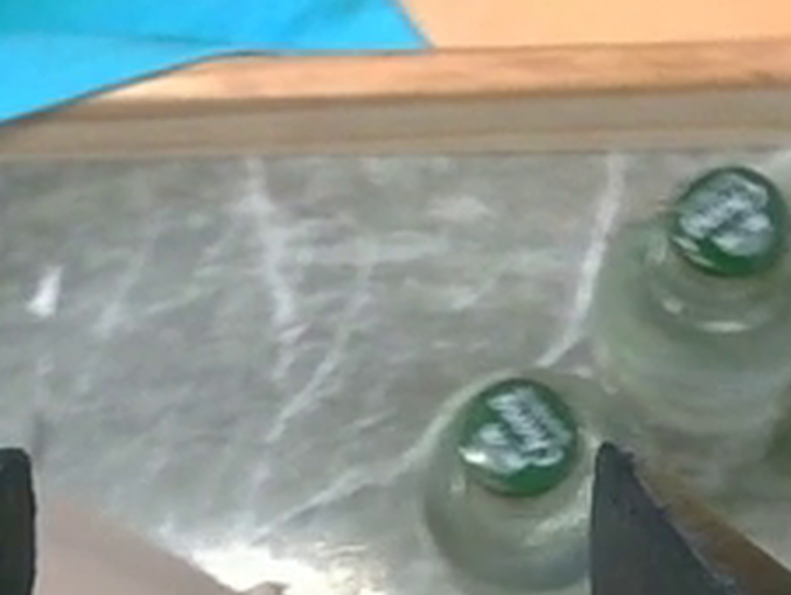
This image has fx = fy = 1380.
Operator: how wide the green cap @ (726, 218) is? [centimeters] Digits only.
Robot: 2.6
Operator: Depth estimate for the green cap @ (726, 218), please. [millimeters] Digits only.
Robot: 310
